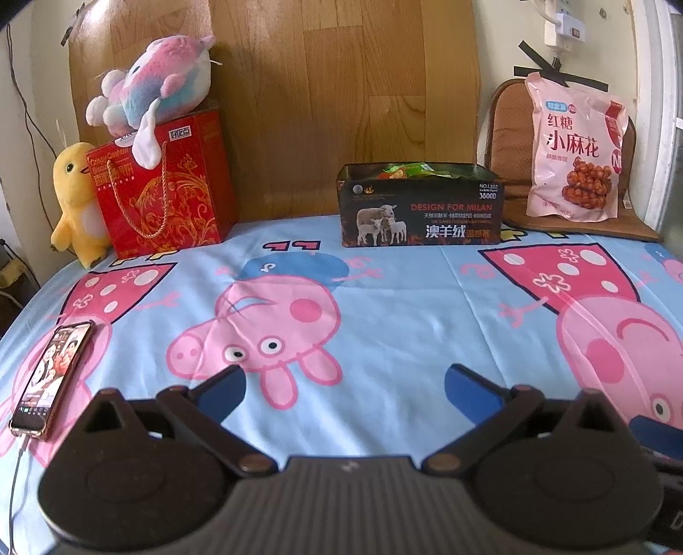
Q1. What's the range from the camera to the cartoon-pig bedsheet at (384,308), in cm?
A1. 27.7 centimeters

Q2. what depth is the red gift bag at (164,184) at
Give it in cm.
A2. 35.7 centimeters

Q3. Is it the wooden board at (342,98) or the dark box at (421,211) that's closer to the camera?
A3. the dark box

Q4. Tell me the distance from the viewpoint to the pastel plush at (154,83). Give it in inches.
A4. 10.7 inches

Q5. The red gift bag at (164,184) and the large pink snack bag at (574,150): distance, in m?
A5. 0.589 meters

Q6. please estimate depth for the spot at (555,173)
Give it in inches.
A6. 15.2 inches

